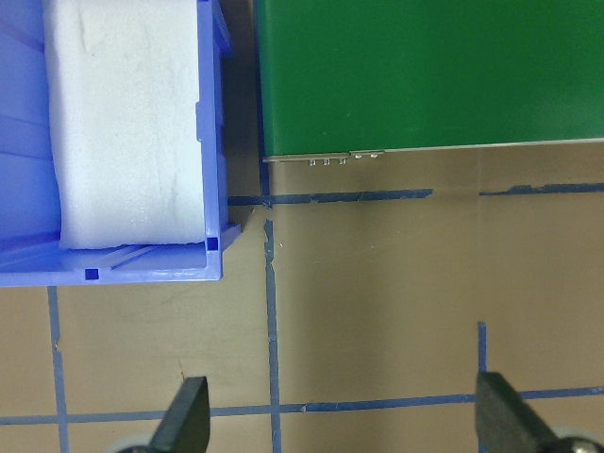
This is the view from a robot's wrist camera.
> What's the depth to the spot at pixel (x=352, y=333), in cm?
Roughly 49.4 centimetres from the viewpoint.
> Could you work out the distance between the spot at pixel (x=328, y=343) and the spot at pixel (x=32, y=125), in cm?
That's roughly 37.3 centimetres.
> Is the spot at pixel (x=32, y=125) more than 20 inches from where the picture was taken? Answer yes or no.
No
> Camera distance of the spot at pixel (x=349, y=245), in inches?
Somewhere near 19.1 inches.
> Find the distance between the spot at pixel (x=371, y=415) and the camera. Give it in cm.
Estimated at 50.2 centimetres.
